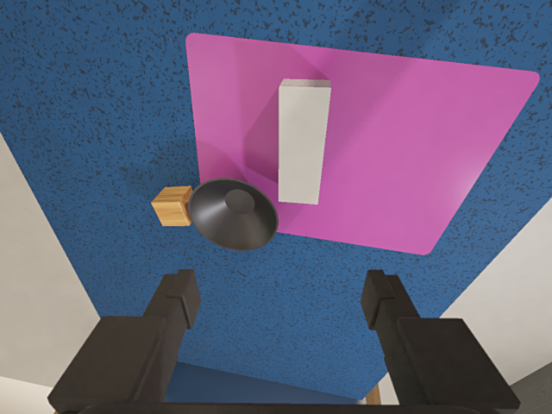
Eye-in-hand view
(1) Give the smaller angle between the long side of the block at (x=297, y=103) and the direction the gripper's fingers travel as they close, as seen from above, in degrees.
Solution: 90
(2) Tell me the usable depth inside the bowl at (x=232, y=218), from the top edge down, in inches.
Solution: 1.6
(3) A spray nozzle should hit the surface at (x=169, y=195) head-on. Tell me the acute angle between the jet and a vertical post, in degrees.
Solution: 90
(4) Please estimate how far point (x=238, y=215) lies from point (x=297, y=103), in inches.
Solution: 8.5
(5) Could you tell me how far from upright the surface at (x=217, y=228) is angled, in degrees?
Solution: 45
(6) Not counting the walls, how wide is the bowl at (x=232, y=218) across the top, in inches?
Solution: 5.2
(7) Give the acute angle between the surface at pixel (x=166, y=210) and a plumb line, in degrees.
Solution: 90
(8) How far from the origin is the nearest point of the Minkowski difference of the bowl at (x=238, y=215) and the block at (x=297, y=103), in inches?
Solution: 0.3
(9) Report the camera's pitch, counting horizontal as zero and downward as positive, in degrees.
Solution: 53
